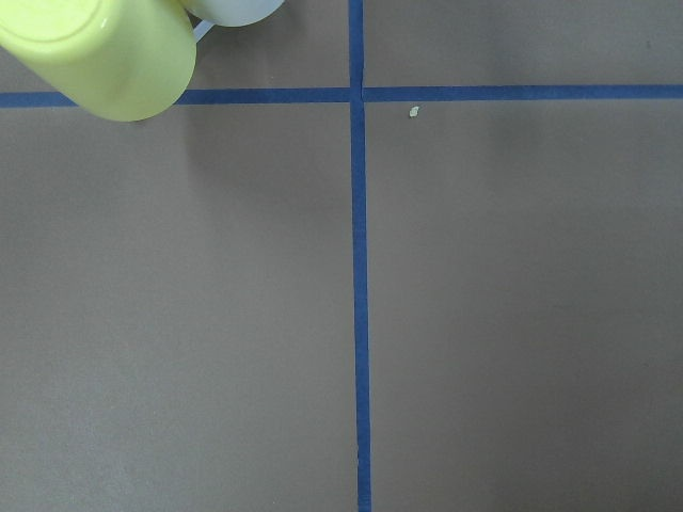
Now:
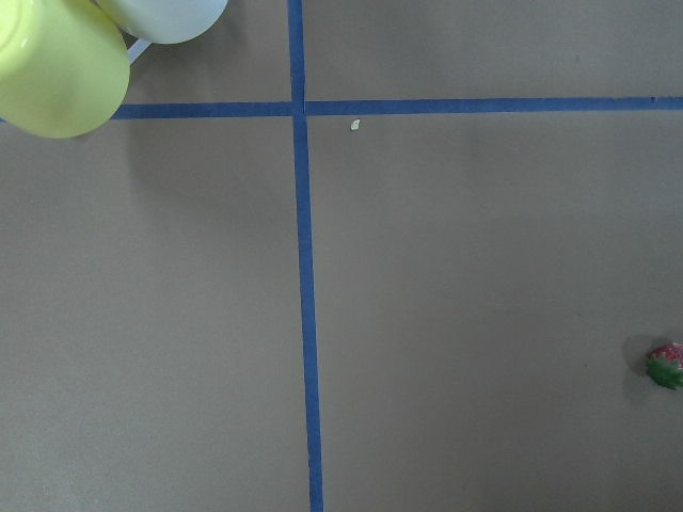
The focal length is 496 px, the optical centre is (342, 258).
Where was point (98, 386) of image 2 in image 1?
[152, 369]
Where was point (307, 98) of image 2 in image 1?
[366, 84]
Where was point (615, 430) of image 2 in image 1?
[676, 434]
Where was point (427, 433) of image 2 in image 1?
[478, 429]
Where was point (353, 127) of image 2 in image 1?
[412, 114]
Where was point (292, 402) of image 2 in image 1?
[342, 392]
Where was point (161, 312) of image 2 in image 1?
[215, 297]
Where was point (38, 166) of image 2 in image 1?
[99, 151]
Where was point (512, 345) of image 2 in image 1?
[570, 341]
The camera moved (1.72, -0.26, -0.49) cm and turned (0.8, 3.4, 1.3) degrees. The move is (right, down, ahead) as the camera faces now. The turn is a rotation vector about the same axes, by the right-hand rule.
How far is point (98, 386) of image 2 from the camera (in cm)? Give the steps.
Match in image 1: (152, 369)
Lens distortion: small
Corrected for the turn = (152, 369) rotated by (-0.8, -3.4, -1.3) degrees = (119, 384)
Parallax in x = 119 - 98 = 21 px
Pixels from centre = 119 - 342 = -223 px
Depth = (focal length * move right - pixels from centre * move ahead) / parallax = (496 * 1.72 - (-223) * (-0.49)) / 21 = (853.12 - 109.27) / 21 = 743.85 / 21 = 35.4 cm
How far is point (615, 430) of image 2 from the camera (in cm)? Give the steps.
Match in image 1: (676, 434)
Lens distortion: small
Corrected for the turn = (676, 434) rotated by (-0.8, -3.4, -1.3) degrees = (640, 428)
Parallax in x = 640 - 615 = 25 px
Pixels from centre = 640 - 342 = 298 px
Depth = (focal length * move right - pixels from centre * move ahead) / parallax = (496 * 1.72 - 298 * (-0.49)) / 25 = (853.12 - (-146.02)) / 25 = 999.14 / 25 = 40.0 cm
